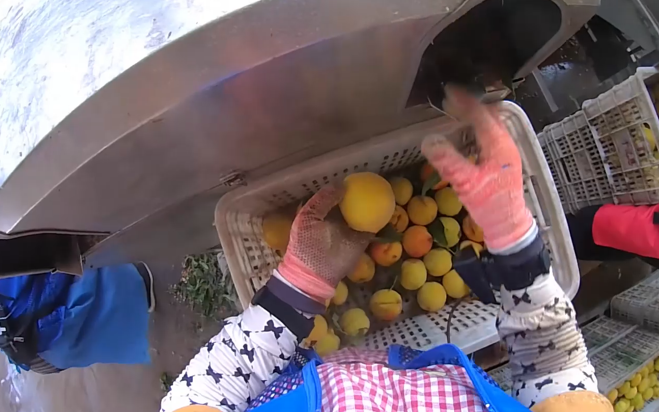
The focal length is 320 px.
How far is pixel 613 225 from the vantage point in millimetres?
634

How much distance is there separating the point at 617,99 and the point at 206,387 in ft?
3.41

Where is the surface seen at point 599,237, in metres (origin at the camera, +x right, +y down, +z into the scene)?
(0.791, 0.073, 0.685)

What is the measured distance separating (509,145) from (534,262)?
11.5 centimetres

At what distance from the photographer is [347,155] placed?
47.1 cm

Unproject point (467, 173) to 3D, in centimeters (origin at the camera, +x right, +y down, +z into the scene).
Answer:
(12.3, -3.1, 26.5)

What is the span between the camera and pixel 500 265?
0.939 ft

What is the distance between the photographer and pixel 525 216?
268mm

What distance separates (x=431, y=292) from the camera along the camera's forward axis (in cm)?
63.0

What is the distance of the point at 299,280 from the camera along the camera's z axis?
0.32 m

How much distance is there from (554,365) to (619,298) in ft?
5.07

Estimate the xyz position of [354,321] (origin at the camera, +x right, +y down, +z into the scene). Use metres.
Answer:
(0.049, 0.238, 0.628)

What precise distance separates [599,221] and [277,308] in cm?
92.3

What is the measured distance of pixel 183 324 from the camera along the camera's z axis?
56.86 inches

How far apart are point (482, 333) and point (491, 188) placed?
0.29 meters

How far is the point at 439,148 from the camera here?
26.8cm

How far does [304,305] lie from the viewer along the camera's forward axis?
328mm
